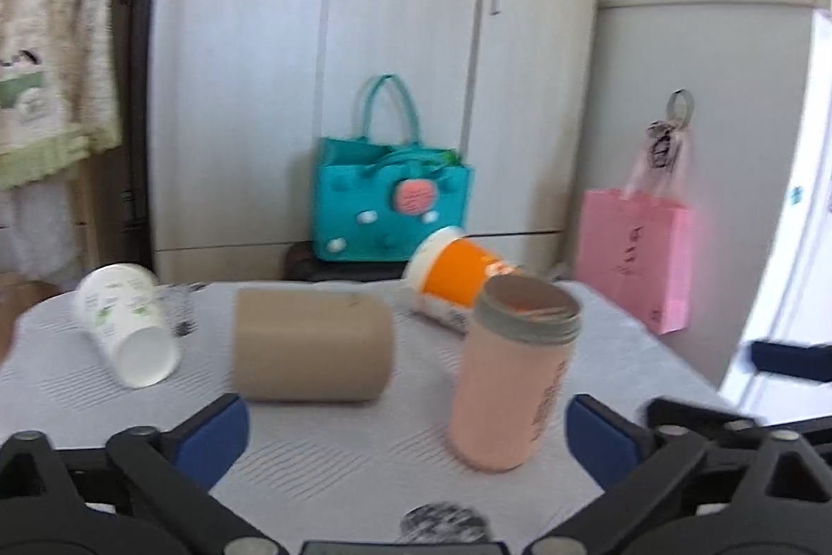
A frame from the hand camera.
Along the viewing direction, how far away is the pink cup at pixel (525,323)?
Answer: 0.256 m or so.
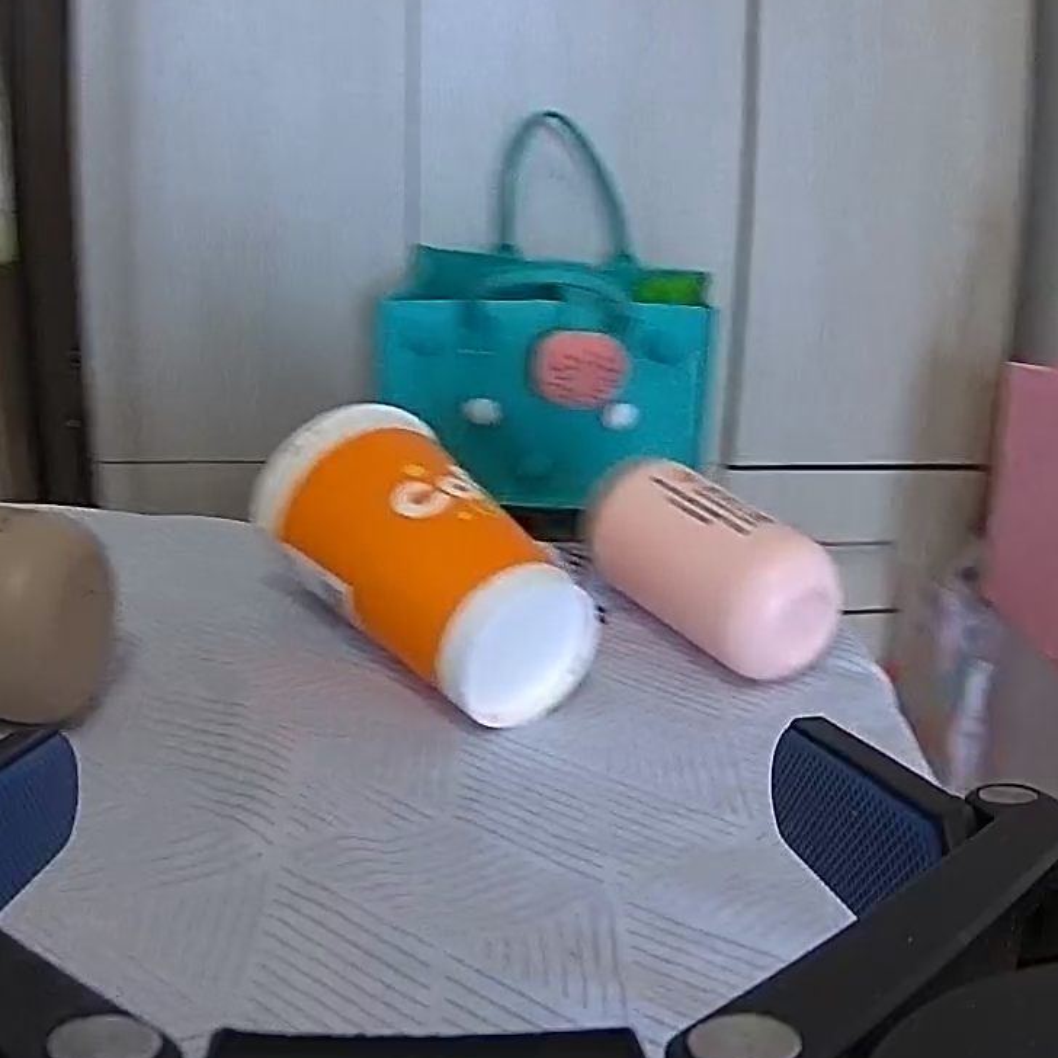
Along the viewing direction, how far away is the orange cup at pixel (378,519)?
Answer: 0.396 m or so.
